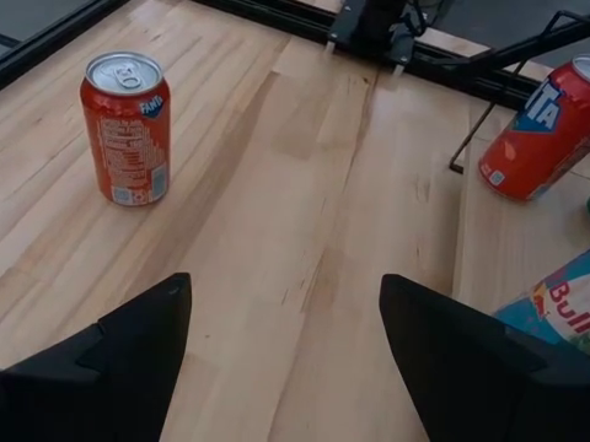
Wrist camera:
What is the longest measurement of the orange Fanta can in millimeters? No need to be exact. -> 126 mm
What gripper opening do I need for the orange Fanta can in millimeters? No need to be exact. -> 61 mm
